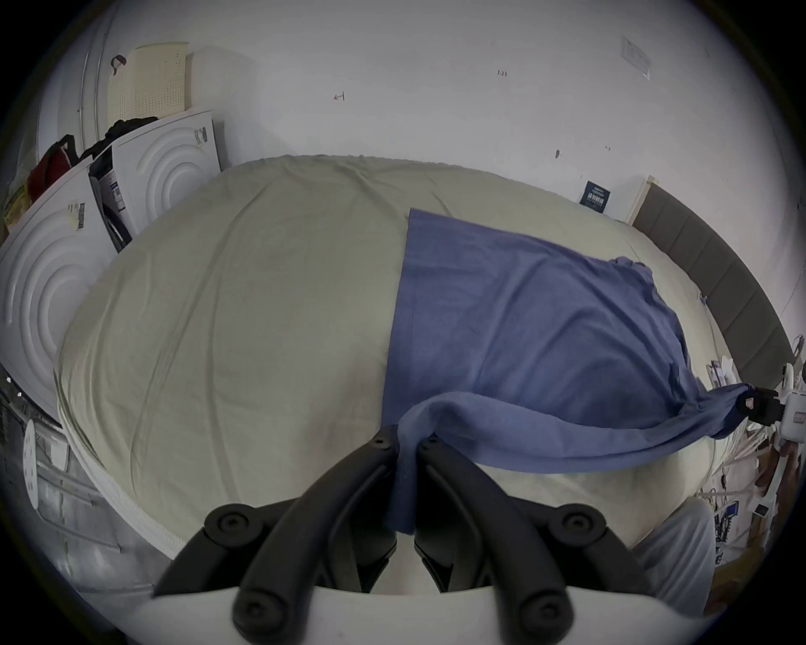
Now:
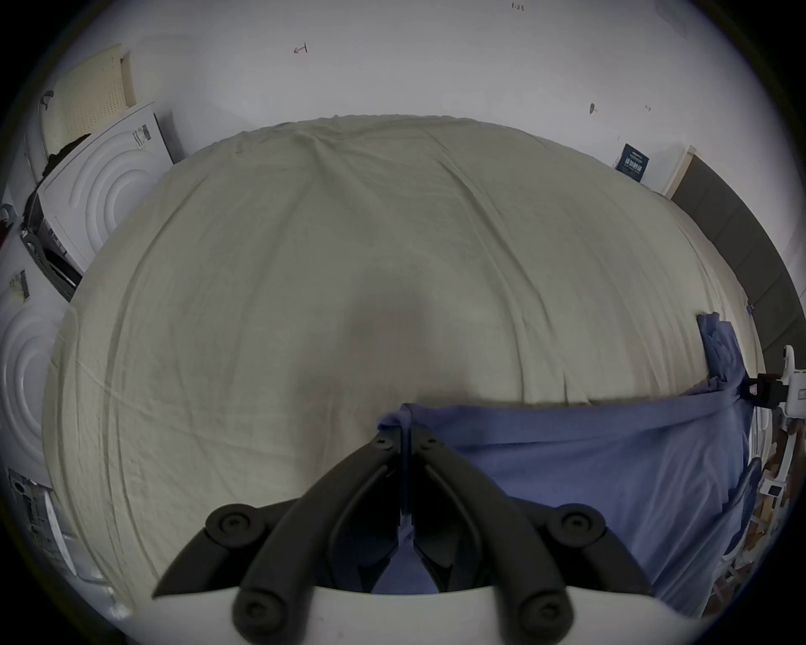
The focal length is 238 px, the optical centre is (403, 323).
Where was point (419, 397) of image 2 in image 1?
[421, 267]
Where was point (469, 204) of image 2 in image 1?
[448, 212]
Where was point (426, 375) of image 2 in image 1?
[424, 262]
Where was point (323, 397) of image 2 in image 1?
[380, 265]
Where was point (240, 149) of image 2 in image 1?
[292, 168]
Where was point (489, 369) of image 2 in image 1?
[452, 264]
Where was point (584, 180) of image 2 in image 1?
[535, 206]
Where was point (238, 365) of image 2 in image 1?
[334, 255]
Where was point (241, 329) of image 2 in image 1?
[334, 244]
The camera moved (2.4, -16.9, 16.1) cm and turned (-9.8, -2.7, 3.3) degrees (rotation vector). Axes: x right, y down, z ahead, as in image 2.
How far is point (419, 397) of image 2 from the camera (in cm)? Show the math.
Match in image 1: (421, 267)
Lens distortion: small
Corrected for the turn = (421, 267) rotated by (9.8, 2.7, -3.3) degrees = (429, 220)
Disparity in y = 220 − 397 = -177 px
Pixels from centre = 220 − 323 = -103 px
Depth = (focal length × move down − pixels from centre × move ahead) ÷ disparity = (238 × (-16.9) − (-103) × 16.1) ÷ (-177) = (-4022.2 − (-1658.3)) ÷ (-177) = -2363.9 ÷ (-177) = 13.4 cm
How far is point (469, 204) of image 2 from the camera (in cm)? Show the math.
Match in image 1: (448, 212)
Lens distortion: too large to triangulate
Estimated depth ≈ 22.5 cm
